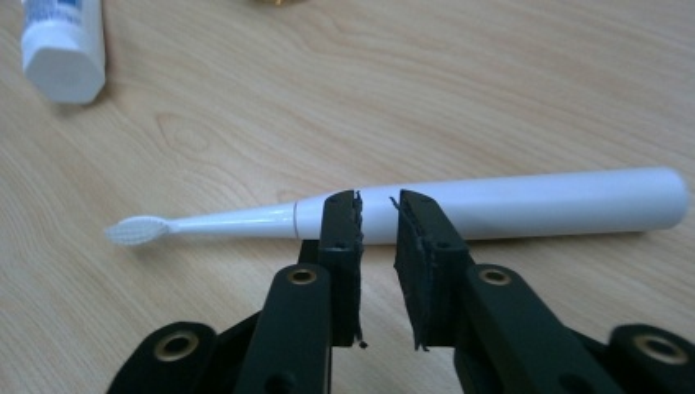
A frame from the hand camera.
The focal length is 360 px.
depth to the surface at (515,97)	19.3 centimeters
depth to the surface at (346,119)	19.6 centimeters
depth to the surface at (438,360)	13.0 centimeters
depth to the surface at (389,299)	14.3 centimeters
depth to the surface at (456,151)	17.8 centimeters
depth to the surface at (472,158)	17.5 centimeters
